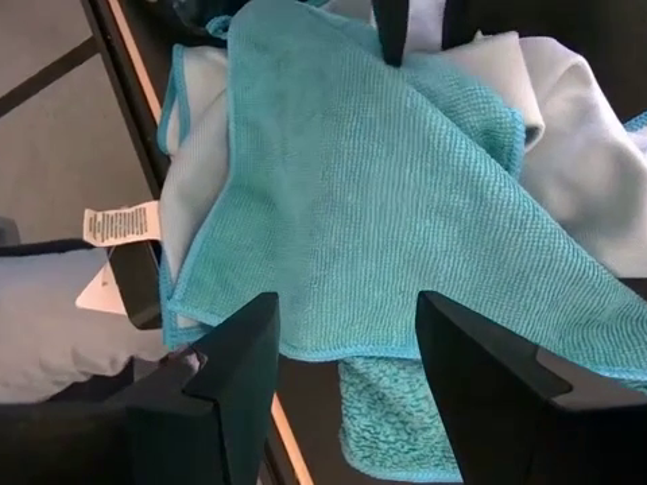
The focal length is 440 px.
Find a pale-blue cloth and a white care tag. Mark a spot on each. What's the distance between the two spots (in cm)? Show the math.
Pale-blue cloth: pixel (375, 209), depth ≈ 17.8 cm
White care tag: pixel (120, 227), depth ≈ 20.3 cm
Offset in the image plane ≈ 11.5 cm
Depth offset = 20.3 - 17.8 = 2.5 cm
Distance = √(offset in the image plane² + depth offset²) = √(11.5² + 2.5²) = 11.8 cm
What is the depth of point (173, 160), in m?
0.225
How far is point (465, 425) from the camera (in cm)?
8.1
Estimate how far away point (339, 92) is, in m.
0.185
